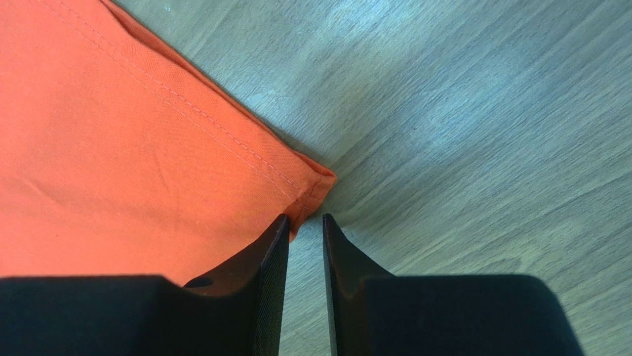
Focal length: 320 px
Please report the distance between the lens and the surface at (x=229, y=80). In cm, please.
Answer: 13.6 cm
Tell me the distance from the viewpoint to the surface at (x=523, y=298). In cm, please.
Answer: 3.2 cm
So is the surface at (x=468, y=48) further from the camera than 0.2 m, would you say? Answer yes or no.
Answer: no
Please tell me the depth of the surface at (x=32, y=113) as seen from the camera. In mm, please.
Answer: 153 mm
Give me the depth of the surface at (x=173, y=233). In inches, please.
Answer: 6.6 in
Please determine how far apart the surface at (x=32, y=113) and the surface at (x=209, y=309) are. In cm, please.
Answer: 17.0 cm
